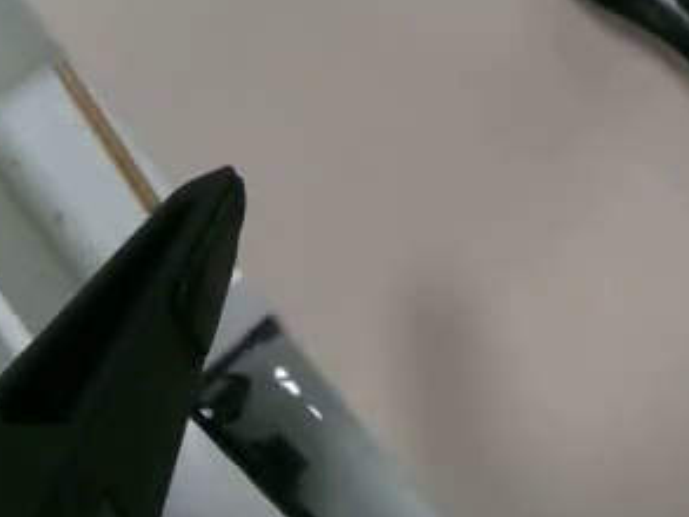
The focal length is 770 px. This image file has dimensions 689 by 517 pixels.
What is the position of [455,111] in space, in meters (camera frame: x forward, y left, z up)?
(0.230, -0.033, 0.045)

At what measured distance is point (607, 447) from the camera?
0.676 feet

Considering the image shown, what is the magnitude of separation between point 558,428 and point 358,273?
0.07 m

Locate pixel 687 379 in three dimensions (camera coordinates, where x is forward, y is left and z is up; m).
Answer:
(0.206, -0.096, -0.035)

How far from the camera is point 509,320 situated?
216mm

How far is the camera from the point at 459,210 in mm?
224

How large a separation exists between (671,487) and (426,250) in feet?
0.31

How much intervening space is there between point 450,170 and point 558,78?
0.04 meters

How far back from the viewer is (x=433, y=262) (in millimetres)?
222

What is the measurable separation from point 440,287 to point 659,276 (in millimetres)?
64

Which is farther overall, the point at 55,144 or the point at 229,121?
the point at 55,144

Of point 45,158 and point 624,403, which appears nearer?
point 624,403

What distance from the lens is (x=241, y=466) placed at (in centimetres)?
77.2

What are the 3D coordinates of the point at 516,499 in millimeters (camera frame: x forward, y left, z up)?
(208, -47, -66)

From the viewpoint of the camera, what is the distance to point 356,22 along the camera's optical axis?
0.787 feet

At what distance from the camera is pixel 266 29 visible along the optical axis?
24.3cm

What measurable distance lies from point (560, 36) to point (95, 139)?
0.57 meters

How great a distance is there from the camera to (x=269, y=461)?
2.731 ft

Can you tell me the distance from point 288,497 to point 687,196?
65.4 centimetres

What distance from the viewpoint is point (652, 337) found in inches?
8.24
